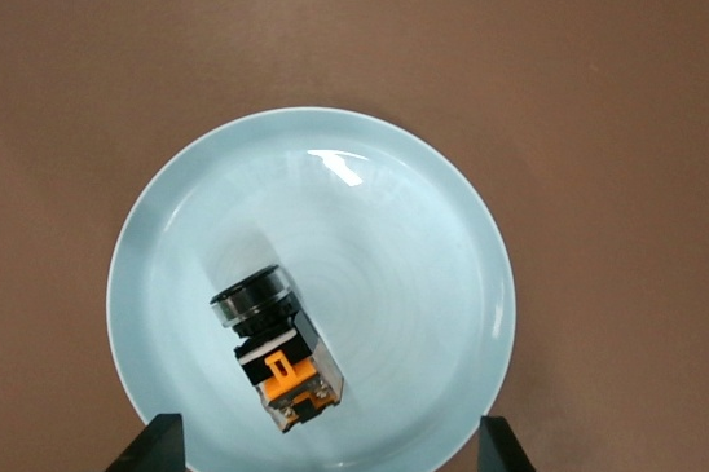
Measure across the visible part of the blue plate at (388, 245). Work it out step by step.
True size: about 18.6 cm
Edges: (172, 160), (452, 454)
Size in the image = sqrt((452 - 172)^2 + (454 - 160)^2) = 406 px
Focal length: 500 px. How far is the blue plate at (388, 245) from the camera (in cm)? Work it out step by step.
Depth = focal length * true size / size in the image = 500 * 18.6 / 406 = 22.9 cm
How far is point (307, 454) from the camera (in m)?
0.246
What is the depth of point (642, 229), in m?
0.241
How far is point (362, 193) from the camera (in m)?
0.235
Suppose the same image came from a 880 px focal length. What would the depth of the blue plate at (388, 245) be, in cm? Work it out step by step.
Depth = focal length * true size / size in the image = 880 * 18.6 / 406 = 40.3 cm
